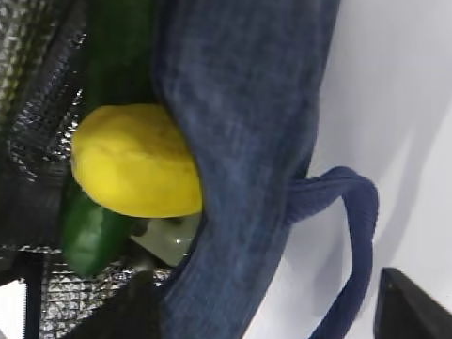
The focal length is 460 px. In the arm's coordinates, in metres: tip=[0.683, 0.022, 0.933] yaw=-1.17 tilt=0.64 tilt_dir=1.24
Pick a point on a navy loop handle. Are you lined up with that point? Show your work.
Navy loop handle: pixel (313, 195)
Going straight down, the gripper lands at: (390, 247)
Error right in the picture ≈ 0.003 m
Error up in the picture ≈ 0.027 m
Picture right, in the arm's axes = (cos(yaw), sin(yaw)) = (cos(-1.17), sin(-1.17)) = (0.390, -0.921)
Picture up, in the arm's axes = (-sin(yaw), cos(yaw)) = (0.921, 0.390)
Move = error right · picture right + error up · picture up = 0.003 · (0.390, -0.921) + 0.027 · (0.921, 0.390) = (0.026, 0.008) m
Target = tip + move = (0.683, 0.022) + (0.026, 0.008) = (0.709, 0.030) m
Length of the move = √(0.026² + 0.008²) = 0.027 m
Lined up (within 0.02 m)? 0.027 ≥ 0.02, so no
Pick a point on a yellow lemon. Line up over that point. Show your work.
Yellow lemon: pixel (132, 164)
Going straight down, the gripper lands at: (390, 247)
Error right in the picture ≈ -0.064 m
Error up in the picture ≈ 0.039 m
Picture right, in the arm's axes = (cos(yaw), sin(yaw)) = (cos(-1.17), sin(-1.17)) = (0.390, -0.921)
Picture up, in the arm's axes = (-sin(yaw), cos(yaw)) = (0.921, 0.390)
Move = error right · picture right + error up · picture up = -0.064 · (0.390, -0.921) + 0.039 · (0.921, 0.390) = (0.011, 0.074) m
Target = tip + move = (0.683, 0.022) + (0.011, 0.074) = (0.694, 0.096) m
Length of the move = √(0.011² + 0.074²) = 0.075 m
Lined up before moving (within 0.02 m)? 0.075 ≥ 0.02, so no
